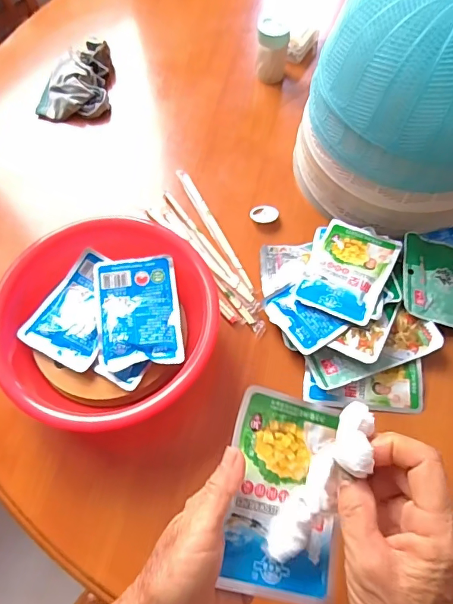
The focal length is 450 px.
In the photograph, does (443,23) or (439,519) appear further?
(443,23)

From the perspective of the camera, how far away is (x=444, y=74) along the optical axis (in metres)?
0.40

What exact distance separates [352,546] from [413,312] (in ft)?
1.07

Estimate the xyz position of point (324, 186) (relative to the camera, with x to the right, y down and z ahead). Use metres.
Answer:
(0.122, -0.143, 0.555)

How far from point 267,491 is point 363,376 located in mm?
220

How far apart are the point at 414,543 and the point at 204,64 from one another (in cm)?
72.3

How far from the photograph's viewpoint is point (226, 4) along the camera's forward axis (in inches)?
30.85

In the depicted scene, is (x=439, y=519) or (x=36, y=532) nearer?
(x=439, y=519)

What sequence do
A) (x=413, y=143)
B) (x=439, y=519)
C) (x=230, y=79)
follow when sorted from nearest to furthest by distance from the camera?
1. (x=439, y=519)
2. (x=413, y=143)
3. (x=230, y=79)

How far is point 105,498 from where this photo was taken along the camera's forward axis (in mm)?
447

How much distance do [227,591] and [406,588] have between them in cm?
11.4

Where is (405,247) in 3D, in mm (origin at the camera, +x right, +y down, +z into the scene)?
(214, -66, 535)

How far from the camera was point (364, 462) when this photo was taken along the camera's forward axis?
0.820ft

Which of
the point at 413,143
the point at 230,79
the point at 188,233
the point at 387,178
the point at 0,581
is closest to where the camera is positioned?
the point at 413,143

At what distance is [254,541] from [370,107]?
1.314ft

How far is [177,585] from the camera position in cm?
24.5

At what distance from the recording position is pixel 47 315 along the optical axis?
0.49 metres

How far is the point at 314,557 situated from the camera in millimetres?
302

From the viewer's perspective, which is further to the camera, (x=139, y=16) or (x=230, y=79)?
(x=139, y=16)

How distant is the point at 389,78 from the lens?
418 millimetres

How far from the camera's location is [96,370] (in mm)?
463

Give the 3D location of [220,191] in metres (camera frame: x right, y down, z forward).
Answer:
(-0.009, -0.153, 0.622)

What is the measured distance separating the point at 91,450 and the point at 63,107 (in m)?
0.49
